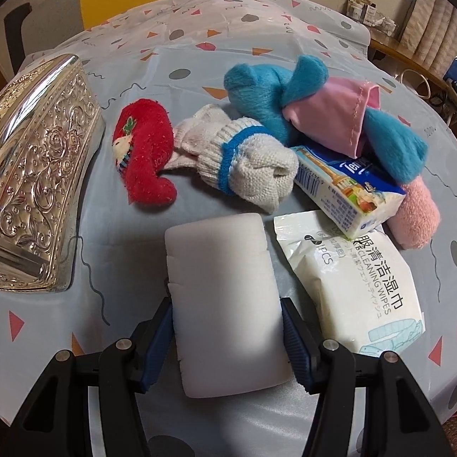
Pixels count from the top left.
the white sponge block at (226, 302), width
5.5 cm
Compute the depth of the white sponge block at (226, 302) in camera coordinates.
10.4 cm
